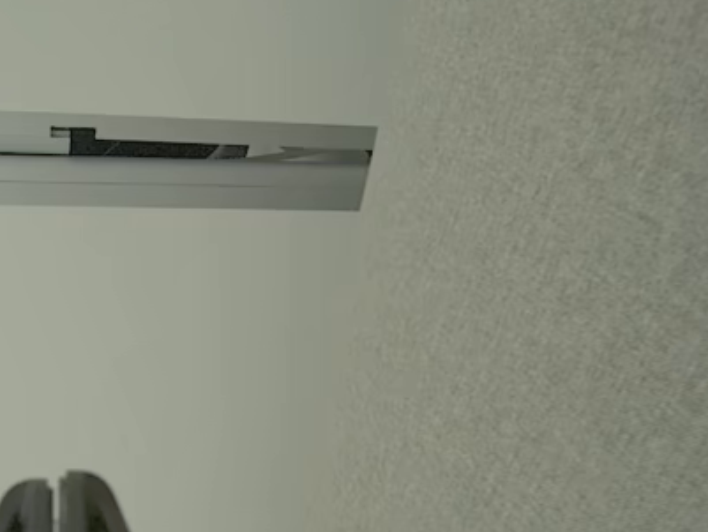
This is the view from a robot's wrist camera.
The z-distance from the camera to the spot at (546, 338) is 25.9 cm.
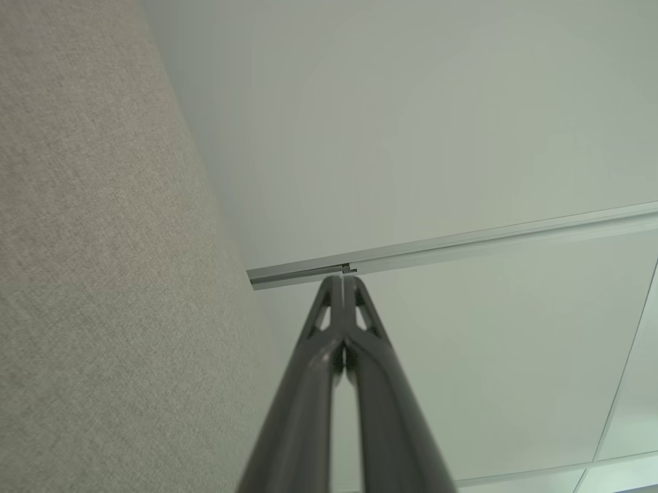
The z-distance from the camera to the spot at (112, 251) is 19.6 cm.
